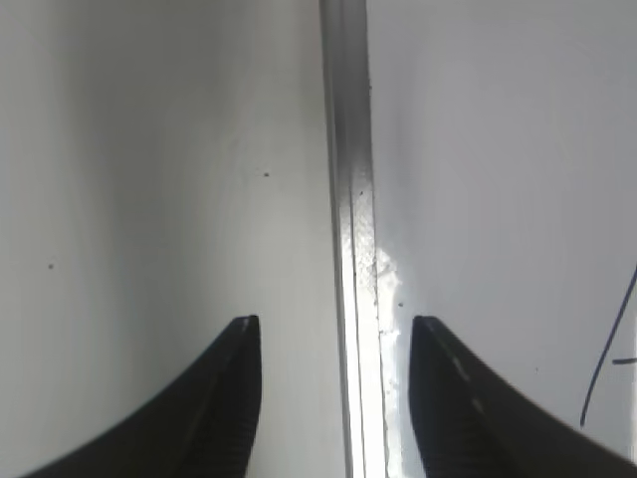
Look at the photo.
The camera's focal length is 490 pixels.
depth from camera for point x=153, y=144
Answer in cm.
Around 21.4 centimetres.
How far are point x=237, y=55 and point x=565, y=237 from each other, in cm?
Around 16.9 centimetres.
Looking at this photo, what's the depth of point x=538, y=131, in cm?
Around 22.0 centimetres.
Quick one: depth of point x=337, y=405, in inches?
Around 9.4 inches.
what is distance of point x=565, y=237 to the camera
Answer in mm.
Around 228 millimetres.
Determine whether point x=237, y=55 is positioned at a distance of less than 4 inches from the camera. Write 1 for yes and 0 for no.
0
